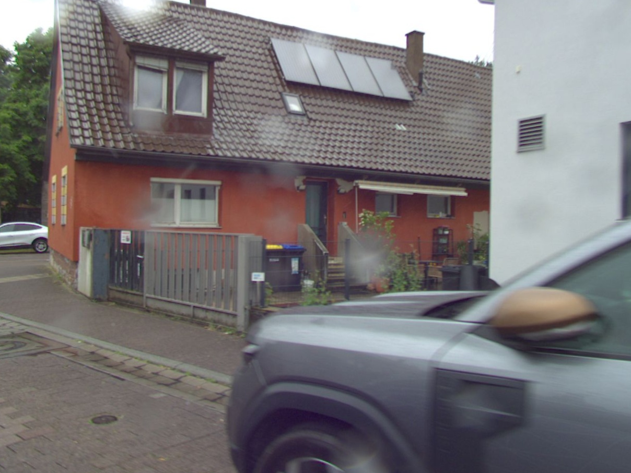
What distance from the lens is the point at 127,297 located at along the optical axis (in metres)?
9.25

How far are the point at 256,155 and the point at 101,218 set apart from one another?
3.77 metres

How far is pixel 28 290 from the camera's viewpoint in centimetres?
1166

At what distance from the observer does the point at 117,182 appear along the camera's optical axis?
11.0 m

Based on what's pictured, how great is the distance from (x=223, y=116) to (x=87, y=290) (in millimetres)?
5667

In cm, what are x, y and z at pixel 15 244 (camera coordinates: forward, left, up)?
(2498, 1492, -41)

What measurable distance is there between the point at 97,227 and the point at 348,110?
8.33 metres

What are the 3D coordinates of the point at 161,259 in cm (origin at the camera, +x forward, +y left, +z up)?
(866, 261, -37)

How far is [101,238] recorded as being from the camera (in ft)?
31.5

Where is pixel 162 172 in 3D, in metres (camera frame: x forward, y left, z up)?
(11.49, 3.45, 1.41)

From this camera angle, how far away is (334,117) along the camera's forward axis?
15.4 meters

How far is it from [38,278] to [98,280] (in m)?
5.75

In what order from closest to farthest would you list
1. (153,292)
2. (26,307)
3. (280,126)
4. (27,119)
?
(153,292) → (26,307) → (280,126) → (27,119)

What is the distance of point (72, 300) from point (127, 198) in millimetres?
2390

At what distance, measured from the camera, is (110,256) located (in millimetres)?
9664

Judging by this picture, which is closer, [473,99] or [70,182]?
[70,182]

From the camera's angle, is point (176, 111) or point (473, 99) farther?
point (473, 99)

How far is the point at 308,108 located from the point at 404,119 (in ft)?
11.9

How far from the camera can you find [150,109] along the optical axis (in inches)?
458

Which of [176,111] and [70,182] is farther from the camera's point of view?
[176,111]

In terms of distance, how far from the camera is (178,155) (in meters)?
11.0

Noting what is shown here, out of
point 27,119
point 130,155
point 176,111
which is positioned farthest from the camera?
point 27,119

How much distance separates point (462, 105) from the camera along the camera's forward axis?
19.1 meters
